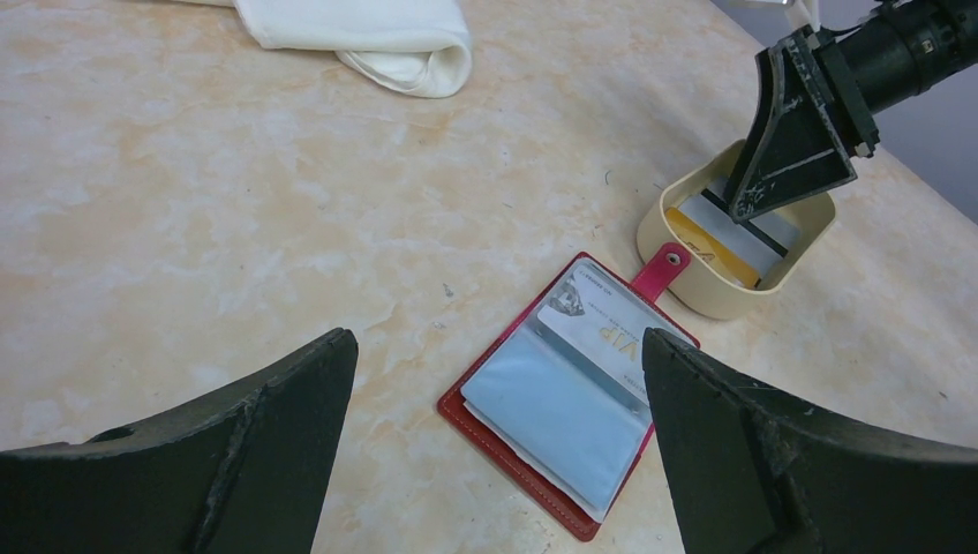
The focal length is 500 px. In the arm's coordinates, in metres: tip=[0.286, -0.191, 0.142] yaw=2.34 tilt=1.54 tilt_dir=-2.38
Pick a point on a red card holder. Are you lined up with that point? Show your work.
Red card holder: pixel (667, 264)
Going straight down, the gripper lands at: (436, 471)
Error right in the picture ≈ 0.141 m
Error up in the picture ≈ 0.139 m
Picture right, in the arm's axes = (cos(yaw), sin(yaw)) = (cos(2.34), sin(2.34)) = (-0.696, 0.718)
Picture up, in the arm's axes = (-sin(yaw), cos(yaw)) = (-0.718, -0.696)
Move = error right × picture right + error up × picture up = 0.141 × (-0.696, 0.718) + 0.139 × (-0.718, -0.696) = (-0.198, 0.004) m
Goal = tip + move = (0.286, -0.191) + (-0.198, 0.004) = (0.088, -0.187) m
Length of the move = √((-0.198)² + 0.004²) = 0.198 m
Lined up (within 0.02 m)? 0.198 ≥ 0.02, so no
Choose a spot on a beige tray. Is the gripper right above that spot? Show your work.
Beige tray: pixel (707, 293)
Going straight down, the gripper lands at: (436, 471)
Error right in the picture ≈ 0.173 m
Error up in the picture ≈ 0.126 m
Picture right, in the arm's axes = (cos(yaw), sin(yaw)) = (cos(2.34), sin(2.34)) = (-0.696, 0.718)
Picture up, in the arm's axes = (-sin(yaw), cos(yaw)) = (-0.718, -0.696)
Move = error right × picture right + error up × picture up = 0.173 × (-0.696, 0.718) + 0.126 × (-0.718, -0.696) = (-0.211, 0.037) m
Goal = tip + move = (0.286, -0.191) + (-0.211, 0.037) = (0.075, -0.154) m
Length of the move = √((-0.211)² + 0.037²) = 0.214 m
Lined up (within 0.02 m)? 0.214 ≥ 0.02, so no
